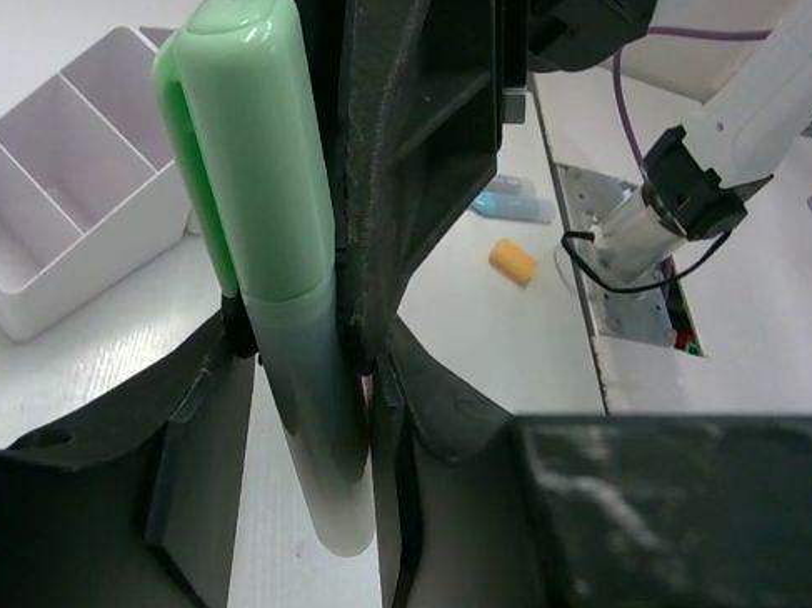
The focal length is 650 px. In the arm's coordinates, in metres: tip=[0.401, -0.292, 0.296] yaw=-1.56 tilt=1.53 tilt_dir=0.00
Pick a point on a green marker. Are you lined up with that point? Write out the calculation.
Green marker: pixel (230, 70)
Spot straight below the gripper: (307, 316)
Gap right in the image ≈ -0.031 m
Gap up in the image ≈ -0.011 m (measured in the arm's xy plane; from this camera angle, the point appears above the landing spot)
Image right, in the arm's axes = (cos(yaw), sin(yaw)) = (cos(-1.56), sin(-1.56)) = (0.011, -1.000)
Image up, in the arm's axes = (-sin(yaw), cos(yaw)) = (1.000, 0.011)
Move = gap right × image right + gap up × image up = -0.031 × (0.011, -1.000) + (-0.011) × (1.000, 0.011) = (-0.011, 0.031) m
New position = tip + move = (0.401, -0.292) + (-0.011, 0.031) = (0.390, -0.261) m
Distance to move = √((-0.011)² + 0.031²) = 0.033 m
Lined up (within 0.02 m)? 0.033 ≥ 0.02, so no
